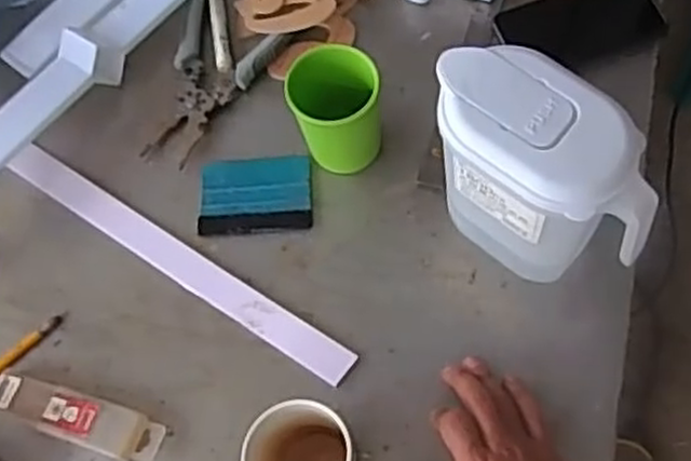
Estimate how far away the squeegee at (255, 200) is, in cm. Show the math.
Endpoints: (199, 200), (313, 192)
Physical size ≈ 10.1 cm
Size in pixels = √((313 − 199)² + (200 − 192)²) = 114 px
Focal length ≈ 800 px
Distance from the camera = focal length × physical size ÷ size in pixels = 800 × 10.1 ÷ 114 = 70.9 cm
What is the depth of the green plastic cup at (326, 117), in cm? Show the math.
Endpoints: (332, 44), (333, 174)
Physical size ≈ 11.0 cm
Size in pixels = √((333 − 332)² + (174 − 44)²) = 130 px
Distance from the camera = focal length × physical size ÷ size in pixels = 800 × 11.0 ÷ 130 = 67.7 cm
